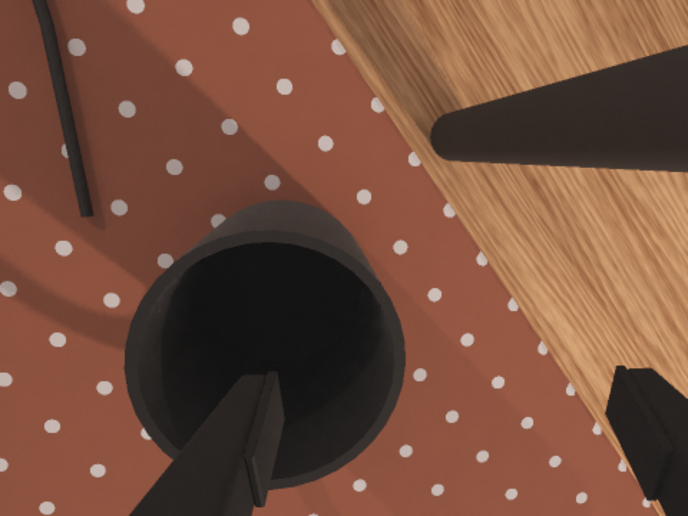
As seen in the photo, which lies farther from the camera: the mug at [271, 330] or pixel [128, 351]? mug at [271, 330]
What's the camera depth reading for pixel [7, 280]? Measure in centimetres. 21.8
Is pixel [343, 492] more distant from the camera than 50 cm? no
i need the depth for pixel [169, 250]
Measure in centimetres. 22.0
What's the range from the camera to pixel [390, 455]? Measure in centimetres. 24.5
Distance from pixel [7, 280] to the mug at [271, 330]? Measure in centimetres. 10.2
